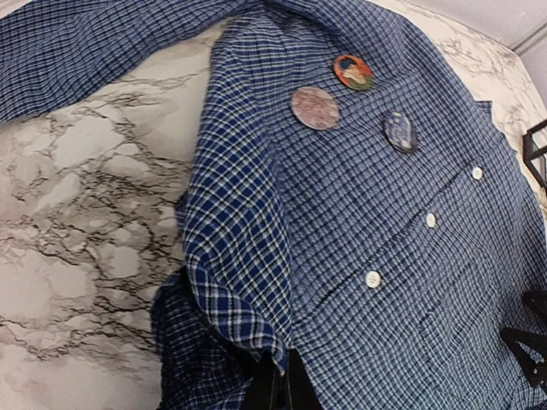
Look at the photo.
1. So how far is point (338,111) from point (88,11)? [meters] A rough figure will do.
0.25 m
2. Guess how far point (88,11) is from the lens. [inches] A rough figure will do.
7 in
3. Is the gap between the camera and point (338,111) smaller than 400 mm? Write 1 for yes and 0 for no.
1
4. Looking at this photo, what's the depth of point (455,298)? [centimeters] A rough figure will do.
23 cm
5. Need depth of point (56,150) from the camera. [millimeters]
172 mm
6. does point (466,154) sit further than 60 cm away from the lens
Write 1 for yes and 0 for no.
0
